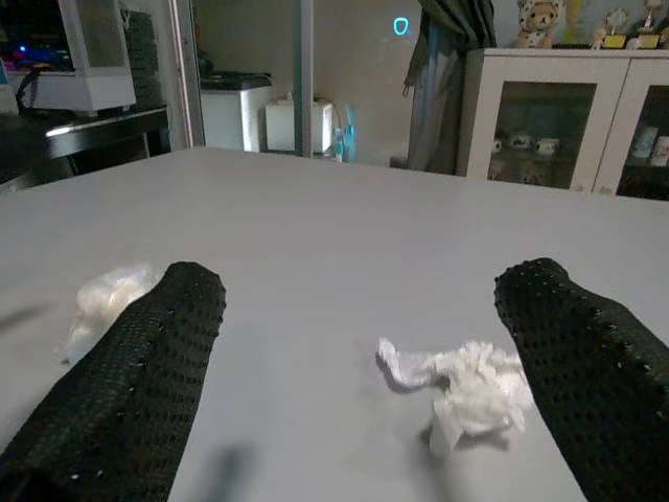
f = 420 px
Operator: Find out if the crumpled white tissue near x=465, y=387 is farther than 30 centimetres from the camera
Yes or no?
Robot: No
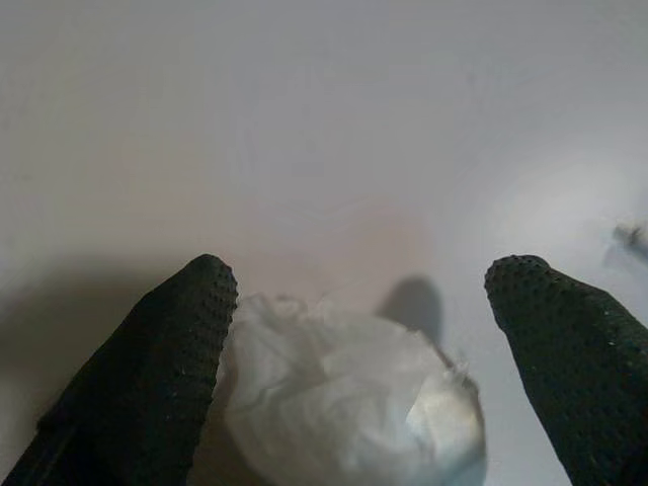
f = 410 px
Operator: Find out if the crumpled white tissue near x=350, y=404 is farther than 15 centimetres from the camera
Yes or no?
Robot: No
